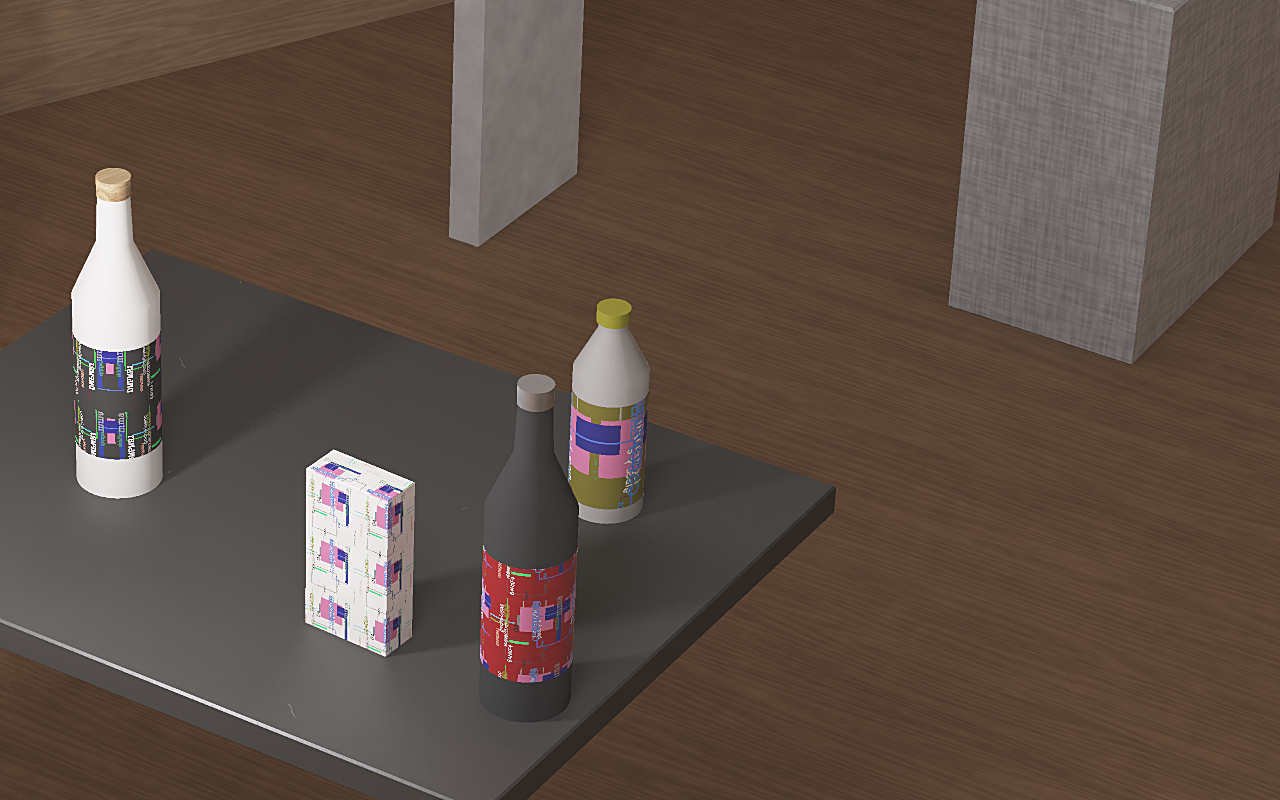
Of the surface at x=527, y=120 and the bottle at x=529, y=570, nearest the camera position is the bottle at x=529, y=570.
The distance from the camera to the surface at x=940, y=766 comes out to 15.7 feet.
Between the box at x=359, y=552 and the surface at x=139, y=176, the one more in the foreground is the box at x=359, y=552.
